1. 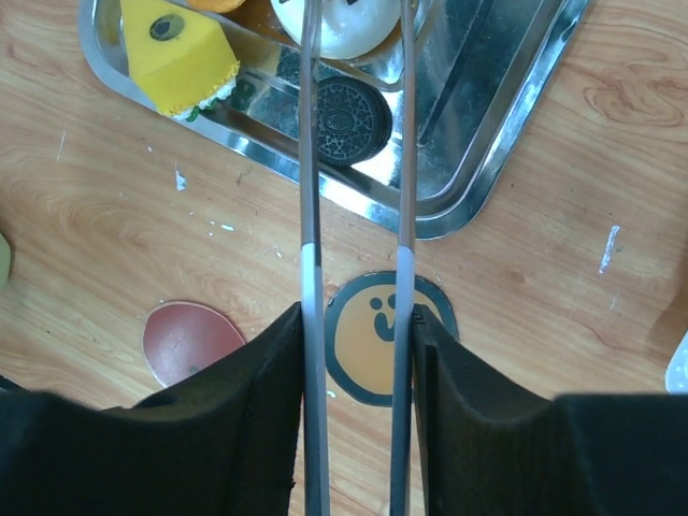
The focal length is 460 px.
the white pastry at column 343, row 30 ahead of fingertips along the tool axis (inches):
5
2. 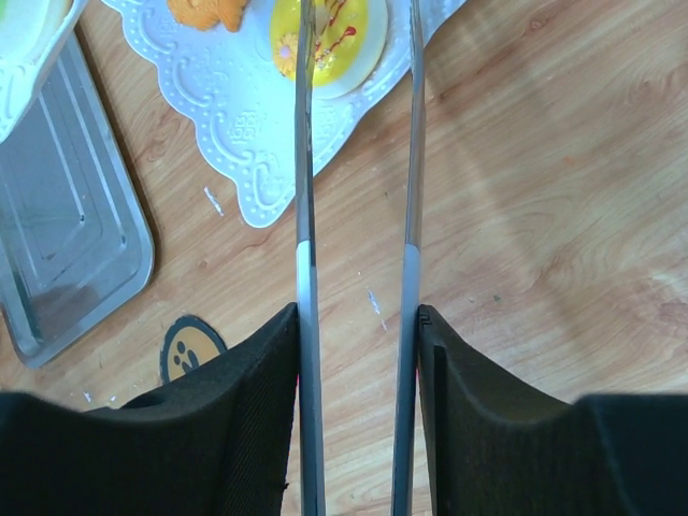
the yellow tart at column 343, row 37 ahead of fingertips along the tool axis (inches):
6
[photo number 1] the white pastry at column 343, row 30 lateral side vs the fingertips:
left
